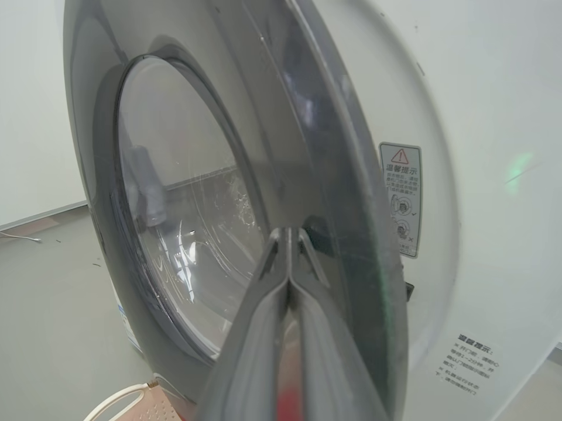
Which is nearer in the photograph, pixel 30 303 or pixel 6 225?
pixel 30 303

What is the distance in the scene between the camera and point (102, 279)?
0.762 m

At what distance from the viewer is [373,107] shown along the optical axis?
160 millimetres

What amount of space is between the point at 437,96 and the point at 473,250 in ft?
0.256

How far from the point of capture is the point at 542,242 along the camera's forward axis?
0.416ft

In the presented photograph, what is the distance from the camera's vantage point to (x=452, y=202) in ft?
0.483

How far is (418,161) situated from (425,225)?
0.038 metres

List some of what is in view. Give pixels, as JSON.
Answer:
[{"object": "washing machine door", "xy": [336, 175]}]

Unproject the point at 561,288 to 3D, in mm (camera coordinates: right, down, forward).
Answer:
(127, 36, 128)

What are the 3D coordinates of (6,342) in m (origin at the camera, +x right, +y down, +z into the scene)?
(-0.574, 0.277, 0.567)

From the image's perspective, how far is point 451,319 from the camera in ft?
0.534

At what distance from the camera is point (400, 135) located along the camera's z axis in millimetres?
157

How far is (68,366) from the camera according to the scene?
1.797 feet

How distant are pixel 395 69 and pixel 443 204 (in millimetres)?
74

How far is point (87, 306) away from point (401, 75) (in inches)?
31.92

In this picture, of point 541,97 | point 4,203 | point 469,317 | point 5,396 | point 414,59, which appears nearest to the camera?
point 541,97

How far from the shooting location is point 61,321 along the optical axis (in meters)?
0.630

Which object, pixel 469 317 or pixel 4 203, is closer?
pixel 469 317
